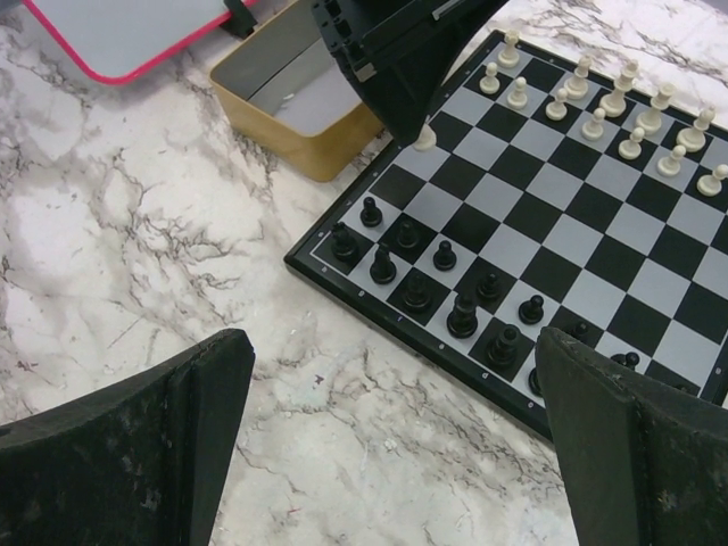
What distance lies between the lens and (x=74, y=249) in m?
0.391

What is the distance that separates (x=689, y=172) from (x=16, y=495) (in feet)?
1.348

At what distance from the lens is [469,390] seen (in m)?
0.309

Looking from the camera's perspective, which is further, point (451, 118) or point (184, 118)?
point (184, 118)

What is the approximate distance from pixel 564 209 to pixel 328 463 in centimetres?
23.3

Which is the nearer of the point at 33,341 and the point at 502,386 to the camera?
the point at 502,386

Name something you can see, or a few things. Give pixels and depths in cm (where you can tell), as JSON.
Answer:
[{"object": "chessboard", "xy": [561, 233], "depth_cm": 33.3}, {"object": "tan box", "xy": [282, 108]}]

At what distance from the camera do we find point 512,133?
1.233ft

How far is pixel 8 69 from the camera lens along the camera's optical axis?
491 millimetres

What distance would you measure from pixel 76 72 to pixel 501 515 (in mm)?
517

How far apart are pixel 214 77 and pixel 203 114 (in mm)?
54

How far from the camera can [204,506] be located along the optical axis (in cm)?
11.9

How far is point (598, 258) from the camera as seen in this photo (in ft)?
1.052

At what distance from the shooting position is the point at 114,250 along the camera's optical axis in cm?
38.7

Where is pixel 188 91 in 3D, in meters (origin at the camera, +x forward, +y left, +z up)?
(0.455, 0.155, 0.162)

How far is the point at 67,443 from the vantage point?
7.5 centimetres

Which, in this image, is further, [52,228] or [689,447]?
[52,228]

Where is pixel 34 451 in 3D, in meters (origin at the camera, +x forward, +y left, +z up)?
(0.069, 0.043, -0.024)
